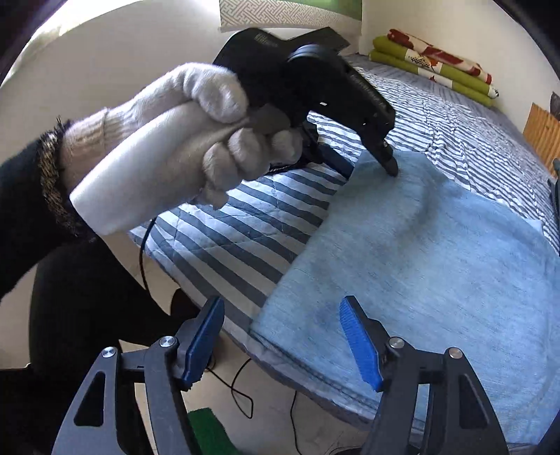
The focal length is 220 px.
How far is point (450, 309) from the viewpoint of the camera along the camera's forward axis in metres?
0.117

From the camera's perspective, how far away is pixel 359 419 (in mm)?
97

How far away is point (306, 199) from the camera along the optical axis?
0.640 feet

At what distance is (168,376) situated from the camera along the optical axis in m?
0.052

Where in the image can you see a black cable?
[239, 396]

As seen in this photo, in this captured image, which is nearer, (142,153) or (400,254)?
(142,153)

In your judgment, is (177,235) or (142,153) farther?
(177,235)

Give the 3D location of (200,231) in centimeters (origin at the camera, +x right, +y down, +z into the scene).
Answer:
(-7.2, -0.8, 18.2)

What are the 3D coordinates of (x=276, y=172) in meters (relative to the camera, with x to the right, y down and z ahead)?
(-0.006, -0.071, 0.220)

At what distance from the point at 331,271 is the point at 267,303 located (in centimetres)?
4.8

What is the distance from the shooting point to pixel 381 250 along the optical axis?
0.485 feet

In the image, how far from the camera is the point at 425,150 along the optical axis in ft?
0.789

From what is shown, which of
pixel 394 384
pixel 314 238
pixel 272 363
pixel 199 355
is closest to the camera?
pixel 394 384

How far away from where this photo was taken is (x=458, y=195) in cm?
17.0

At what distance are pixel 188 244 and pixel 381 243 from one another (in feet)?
0.518

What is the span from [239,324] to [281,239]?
7.3 centimetres

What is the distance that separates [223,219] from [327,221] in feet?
0.298

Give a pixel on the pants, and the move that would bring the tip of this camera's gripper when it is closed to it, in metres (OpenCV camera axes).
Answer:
[438, 266], offset (0.123, -0.016, 0.009)

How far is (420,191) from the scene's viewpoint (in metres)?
0.168
